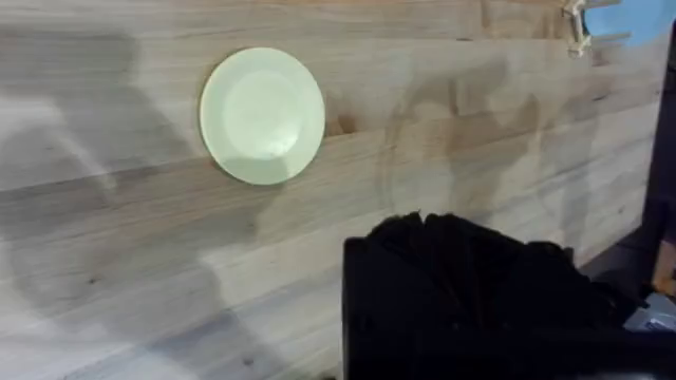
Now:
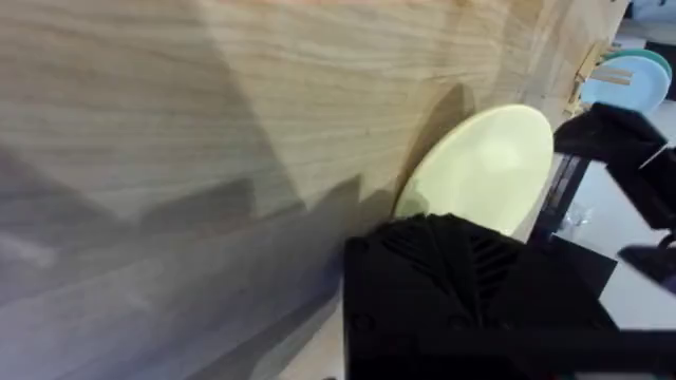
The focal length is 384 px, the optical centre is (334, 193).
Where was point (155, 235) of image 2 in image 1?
out of view
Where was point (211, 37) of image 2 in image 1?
out of view
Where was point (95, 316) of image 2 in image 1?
out of view
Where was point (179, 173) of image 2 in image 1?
out of view
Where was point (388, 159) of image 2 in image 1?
[163, 87]
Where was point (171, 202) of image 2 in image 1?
out of view
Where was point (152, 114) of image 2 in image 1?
out of view
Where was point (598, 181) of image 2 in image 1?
out of view
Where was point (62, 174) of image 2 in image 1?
out of view
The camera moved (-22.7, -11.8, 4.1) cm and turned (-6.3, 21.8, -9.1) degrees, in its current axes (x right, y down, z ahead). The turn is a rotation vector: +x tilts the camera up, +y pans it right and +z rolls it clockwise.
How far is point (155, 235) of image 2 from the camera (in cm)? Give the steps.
Same point in image 1: out of view, so can't triangulate
Estimated depth ≈ 8.5 cm
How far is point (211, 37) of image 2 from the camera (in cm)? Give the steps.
Same point in image 1: out of view, so can't triangulate
Estimated depth ≈ 7.9 cm
